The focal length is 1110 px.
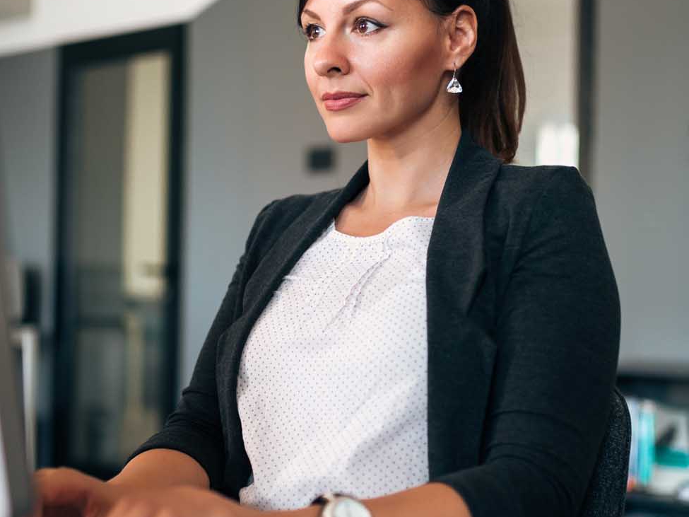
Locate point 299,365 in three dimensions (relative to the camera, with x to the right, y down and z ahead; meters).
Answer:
(-0.05, 0.13, 1.33)

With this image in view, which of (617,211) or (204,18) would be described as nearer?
(617,211)

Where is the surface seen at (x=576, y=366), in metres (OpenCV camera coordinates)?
(0.23, 0.11, 1.10)

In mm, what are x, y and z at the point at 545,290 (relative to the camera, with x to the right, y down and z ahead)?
(214, 34, 1181)

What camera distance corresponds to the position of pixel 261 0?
4.83 m

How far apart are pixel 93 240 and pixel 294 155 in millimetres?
1444

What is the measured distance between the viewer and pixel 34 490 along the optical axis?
1.77 feet

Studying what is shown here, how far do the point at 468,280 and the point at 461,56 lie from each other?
44cm

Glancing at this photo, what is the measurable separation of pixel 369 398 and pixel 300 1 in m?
0.61

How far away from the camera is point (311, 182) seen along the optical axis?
4.65 m

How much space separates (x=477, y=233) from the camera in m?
1.27

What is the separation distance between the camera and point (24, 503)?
52 centimetres

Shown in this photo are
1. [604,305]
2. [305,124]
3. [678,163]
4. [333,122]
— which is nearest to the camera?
[604,305]

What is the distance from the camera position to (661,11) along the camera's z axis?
3.62m

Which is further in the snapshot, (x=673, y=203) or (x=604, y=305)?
(x=673, y=203)

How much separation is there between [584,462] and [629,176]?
2.75 metres

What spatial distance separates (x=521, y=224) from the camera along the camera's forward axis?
1253mm

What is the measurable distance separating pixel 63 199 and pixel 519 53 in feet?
14.5

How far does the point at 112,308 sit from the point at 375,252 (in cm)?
430

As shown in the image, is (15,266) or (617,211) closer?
(617,211)

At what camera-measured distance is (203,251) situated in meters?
5.05

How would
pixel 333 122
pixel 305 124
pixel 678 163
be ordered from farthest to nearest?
pixel 305 124 > pixel 678 163 > pixel 333 122

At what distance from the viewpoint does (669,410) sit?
3.43 metres
